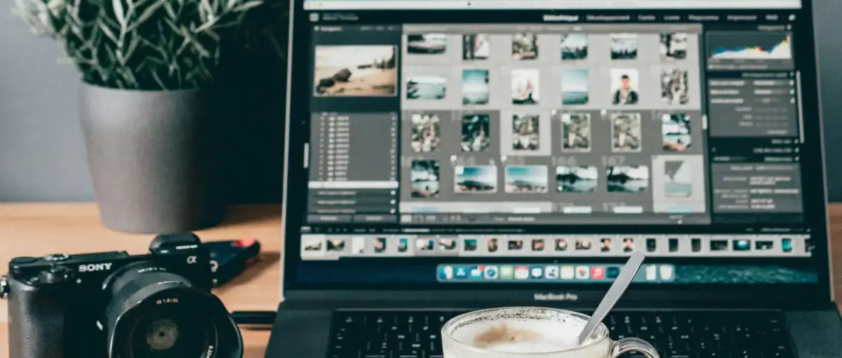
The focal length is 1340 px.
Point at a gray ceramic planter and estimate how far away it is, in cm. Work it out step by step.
Pixel: (150, 158)
Edges: (104, 88), (192, 229)
Size in the image = sqrt((192 - 104)^2 + (229 - 88)^2) = 166 px
Actual size ≈ 11.5 cm
Distance from the camera = focal length * actual size / size in the image = 1340 * 11.5 / 166 = 92.8 cm
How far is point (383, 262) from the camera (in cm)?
82.0
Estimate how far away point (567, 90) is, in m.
0.838
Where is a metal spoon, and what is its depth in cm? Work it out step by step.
Pixel: (613, 294)
Edges: (579, 344), (641, 253)
Size in the image = sqrt((641 - 579)^2 + (344 - 253)^2) = 110 px
Actual size ≈ 5.4 cm
Distance from the camera = focal length * actual size / size in the image = 1340 * 5.4 / 110 = 65.8 cm
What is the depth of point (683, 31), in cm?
83.6
